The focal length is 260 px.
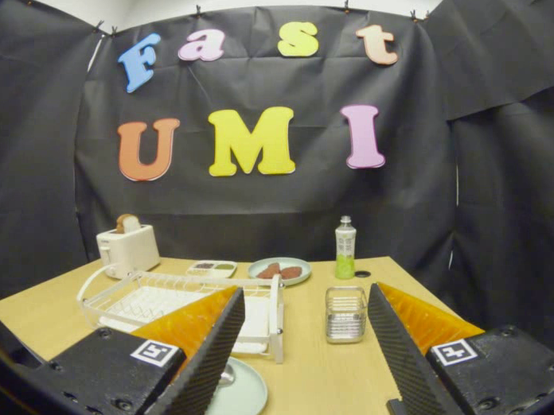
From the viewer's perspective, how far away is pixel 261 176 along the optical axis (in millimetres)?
990

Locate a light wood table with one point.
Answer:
(317, 381)

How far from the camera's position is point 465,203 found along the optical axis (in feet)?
2.75

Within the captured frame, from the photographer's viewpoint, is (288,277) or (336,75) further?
(336,75)

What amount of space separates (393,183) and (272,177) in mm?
487

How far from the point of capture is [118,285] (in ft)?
1.67

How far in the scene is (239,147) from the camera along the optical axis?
98.3cm

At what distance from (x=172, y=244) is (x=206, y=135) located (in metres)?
0.54

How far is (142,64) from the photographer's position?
3.070 feet

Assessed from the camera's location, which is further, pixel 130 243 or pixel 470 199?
pixel 470 199

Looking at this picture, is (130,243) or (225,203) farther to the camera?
(225,203)

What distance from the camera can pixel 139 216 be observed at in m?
1.02

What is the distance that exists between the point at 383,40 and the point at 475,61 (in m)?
0.48

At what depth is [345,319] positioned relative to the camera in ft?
1.32

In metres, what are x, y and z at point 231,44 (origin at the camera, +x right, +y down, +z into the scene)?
(-0.240, -0.840, 0.926)

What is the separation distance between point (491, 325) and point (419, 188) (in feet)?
2.40

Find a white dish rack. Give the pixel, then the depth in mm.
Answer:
(174,297), 576 mm

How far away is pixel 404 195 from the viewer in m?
0.95

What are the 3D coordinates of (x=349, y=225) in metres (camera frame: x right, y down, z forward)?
(0.202, 0.060, 0.707)

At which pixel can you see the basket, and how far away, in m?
[345, 315], 0.406 m

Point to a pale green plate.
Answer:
(238,397)
